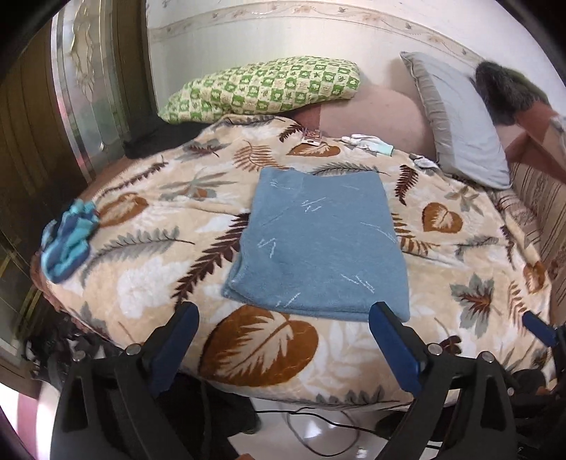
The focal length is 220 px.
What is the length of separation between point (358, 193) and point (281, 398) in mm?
341

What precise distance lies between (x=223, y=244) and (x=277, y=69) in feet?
2.024

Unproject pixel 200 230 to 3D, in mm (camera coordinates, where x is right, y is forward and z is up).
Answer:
(-138, 347, 22)

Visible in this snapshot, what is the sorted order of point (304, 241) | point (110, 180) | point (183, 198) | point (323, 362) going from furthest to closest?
point (110, 180)
point (183, 198)
point (304, 241)
point (323, 362)

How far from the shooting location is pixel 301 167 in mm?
506

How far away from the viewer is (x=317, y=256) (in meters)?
0.273

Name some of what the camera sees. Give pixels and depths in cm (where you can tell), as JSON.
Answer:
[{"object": "green-and-cream checked pillow", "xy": [261, 88], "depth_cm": 54.2}, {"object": "grey pillow", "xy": [457, 124]}]

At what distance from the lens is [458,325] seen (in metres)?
0.242

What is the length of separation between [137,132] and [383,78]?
1.018m

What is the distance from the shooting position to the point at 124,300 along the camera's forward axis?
0.258m

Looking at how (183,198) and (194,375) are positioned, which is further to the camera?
(183,198)

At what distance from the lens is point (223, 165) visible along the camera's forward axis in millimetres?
493

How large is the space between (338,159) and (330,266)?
394mm

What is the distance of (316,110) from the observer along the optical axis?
631mm

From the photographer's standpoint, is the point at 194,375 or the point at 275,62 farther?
the point at 275,62

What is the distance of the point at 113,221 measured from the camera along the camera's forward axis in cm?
35.1

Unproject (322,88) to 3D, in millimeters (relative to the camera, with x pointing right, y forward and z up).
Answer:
(121, 534, 473)

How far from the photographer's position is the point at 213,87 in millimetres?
527
